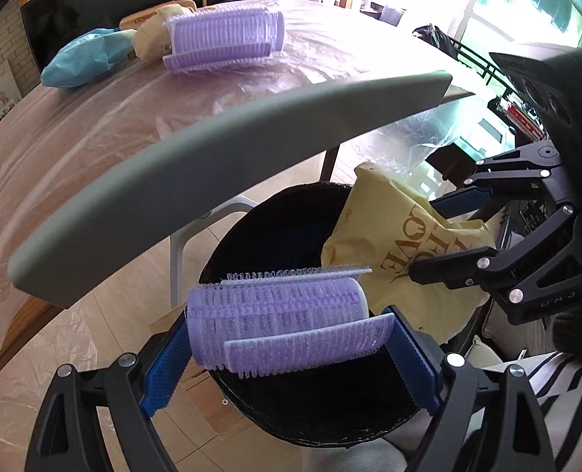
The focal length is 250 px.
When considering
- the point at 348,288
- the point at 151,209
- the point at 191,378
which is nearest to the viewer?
the point at 151,209

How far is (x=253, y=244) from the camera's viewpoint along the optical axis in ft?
0.685

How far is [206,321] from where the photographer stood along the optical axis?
0.075 m

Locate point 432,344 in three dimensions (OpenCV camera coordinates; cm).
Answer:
(5.1, 3.9, 7.2)

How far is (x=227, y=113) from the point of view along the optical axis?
7.5 centimetres

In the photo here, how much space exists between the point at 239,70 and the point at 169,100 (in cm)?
4.8

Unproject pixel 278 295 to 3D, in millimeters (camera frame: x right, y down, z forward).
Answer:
(-4, 22, 88)

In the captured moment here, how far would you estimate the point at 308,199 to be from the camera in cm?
22.4

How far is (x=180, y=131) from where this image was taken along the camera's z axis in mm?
70

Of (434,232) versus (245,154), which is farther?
(434,232)

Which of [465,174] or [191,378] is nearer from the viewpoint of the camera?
[191,378]

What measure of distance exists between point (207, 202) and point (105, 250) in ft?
0.146

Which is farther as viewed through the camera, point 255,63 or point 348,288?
point 255,63

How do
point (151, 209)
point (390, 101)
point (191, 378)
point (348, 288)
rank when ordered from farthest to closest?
point (191, 378), point (390, 101), point (348, 288), point (151, 209)

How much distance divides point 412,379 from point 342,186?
0.605 feet

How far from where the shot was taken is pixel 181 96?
0.356 ft

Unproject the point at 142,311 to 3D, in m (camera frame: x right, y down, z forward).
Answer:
(-0.496, 0.245, 0.687)

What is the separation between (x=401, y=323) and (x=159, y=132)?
0.432 ft

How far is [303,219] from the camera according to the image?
0.236 metres

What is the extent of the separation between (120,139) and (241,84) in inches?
2.76

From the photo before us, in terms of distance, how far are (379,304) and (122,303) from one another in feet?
2.828

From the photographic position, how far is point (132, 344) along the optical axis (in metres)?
0.629

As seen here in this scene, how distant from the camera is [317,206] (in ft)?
0.765
